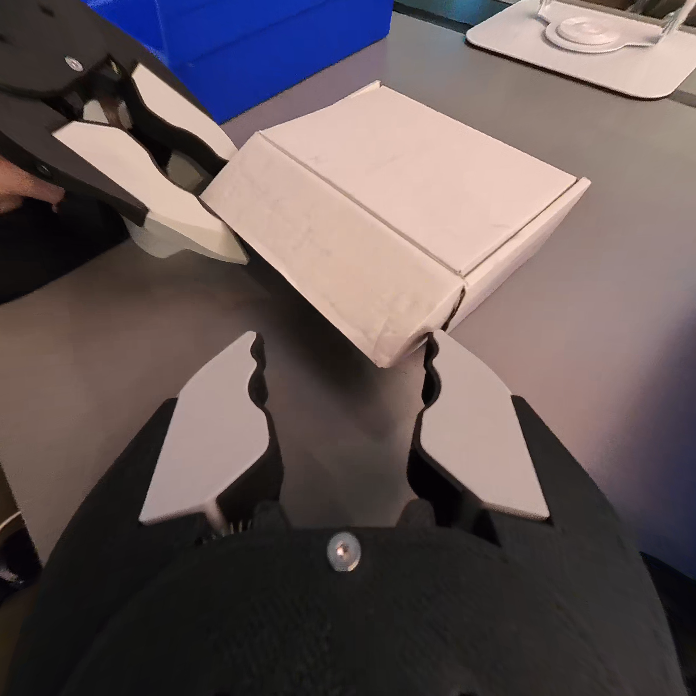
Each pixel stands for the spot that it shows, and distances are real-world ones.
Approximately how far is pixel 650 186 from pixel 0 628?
1.601 ft

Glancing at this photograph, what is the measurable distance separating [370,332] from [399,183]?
8.2 cm

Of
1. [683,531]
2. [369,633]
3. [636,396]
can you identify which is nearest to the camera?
[369,633]

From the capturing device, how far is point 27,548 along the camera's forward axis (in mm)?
153

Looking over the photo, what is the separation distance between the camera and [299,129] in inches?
6.70

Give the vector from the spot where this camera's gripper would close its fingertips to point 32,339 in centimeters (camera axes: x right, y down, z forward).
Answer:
(-20.1, 0.1, 4.2)

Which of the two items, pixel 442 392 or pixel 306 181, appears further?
pixel 306 181

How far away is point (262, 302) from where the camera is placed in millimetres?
194

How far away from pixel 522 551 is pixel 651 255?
0.248m

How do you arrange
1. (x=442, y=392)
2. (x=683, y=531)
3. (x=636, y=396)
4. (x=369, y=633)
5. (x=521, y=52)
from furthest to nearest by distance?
(x=521, y=52), (x=636, y=396), (x=683, y=531), (x=442, y=392), (x=369, y=633)

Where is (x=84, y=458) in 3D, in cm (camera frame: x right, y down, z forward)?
(-13.9, 5.8, 15.4)

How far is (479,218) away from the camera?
0.136 metres

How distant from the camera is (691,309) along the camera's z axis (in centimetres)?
17.9

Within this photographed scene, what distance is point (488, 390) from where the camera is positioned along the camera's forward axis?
91 mm

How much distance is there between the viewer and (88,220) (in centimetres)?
21.0

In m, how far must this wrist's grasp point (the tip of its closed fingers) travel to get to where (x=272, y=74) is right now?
0.313

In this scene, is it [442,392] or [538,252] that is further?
[538,252]

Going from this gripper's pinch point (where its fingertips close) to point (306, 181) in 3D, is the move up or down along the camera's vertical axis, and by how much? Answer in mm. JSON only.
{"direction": "up", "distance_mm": 79}

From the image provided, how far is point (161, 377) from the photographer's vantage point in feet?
0.567

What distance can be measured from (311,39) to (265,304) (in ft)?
0.993

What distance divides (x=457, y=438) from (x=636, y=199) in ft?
0.910

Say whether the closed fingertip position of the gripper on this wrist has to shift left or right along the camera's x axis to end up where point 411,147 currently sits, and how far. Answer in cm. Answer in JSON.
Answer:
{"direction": "right", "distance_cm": 3.7}

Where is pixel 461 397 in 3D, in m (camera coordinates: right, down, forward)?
(0.034, 0.015, 0.089)

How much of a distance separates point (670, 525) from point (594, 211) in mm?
205

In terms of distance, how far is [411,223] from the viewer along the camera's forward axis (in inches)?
5.31

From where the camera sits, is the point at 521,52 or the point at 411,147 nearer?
the point at 411,147

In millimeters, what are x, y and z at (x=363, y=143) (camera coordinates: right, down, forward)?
(9, -116, 165)
